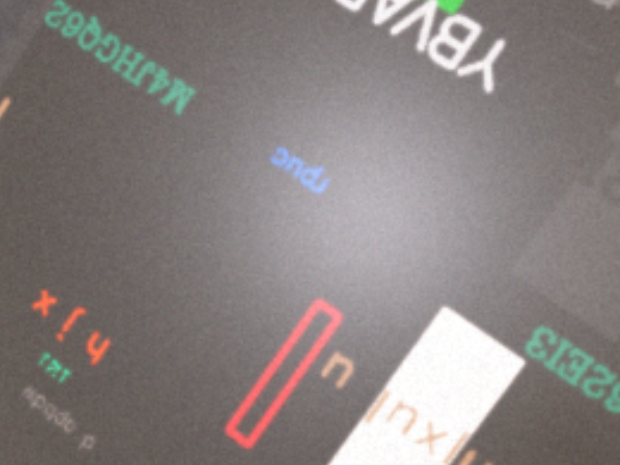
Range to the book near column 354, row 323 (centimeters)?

Around 19.7 cm.

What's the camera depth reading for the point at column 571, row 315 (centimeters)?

The point at column 571, row 315 sits about 18.8 cm away.

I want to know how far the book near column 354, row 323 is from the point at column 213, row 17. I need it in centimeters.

I get 7.0 cm.

